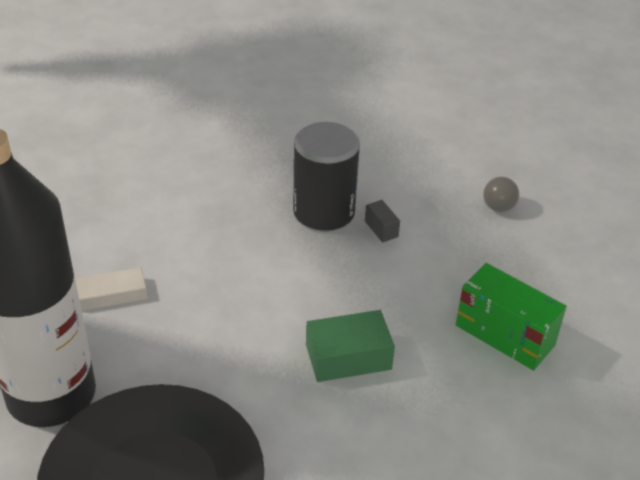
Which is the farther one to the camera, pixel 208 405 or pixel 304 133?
pixel 304 133

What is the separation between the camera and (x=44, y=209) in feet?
2.633

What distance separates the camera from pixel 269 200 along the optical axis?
3.923 ft

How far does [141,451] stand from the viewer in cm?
92.3

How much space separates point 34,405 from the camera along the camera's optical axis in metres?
0.921

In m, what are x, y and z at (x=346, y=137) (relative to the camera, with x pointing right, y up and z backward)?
(0.030, 0.115, -1.110)

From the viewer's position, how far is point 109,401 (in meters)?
0.944

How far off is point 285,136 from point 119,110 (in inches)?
8.99

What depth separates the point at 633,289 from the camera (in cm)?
110.3

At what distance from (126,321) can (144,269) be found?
0.259 feet

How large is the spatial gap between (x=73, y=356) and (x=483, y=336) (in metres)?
0.417

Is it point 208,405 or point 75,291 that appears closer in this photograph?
point 75,291

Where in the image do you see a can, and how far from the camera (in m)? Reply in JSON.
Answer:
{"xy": [325, 176], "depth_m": 1.096}

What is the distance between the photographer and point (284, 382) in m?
0.993

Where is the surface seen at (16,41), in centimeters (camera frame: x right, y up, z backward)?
(-44.1, 28.9, -143.7)

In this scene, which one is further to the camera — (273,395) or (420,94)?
(420,94)

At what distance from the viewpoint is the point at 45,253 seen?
811 millimetres

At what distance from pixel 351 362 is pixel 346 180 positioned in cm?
22.7
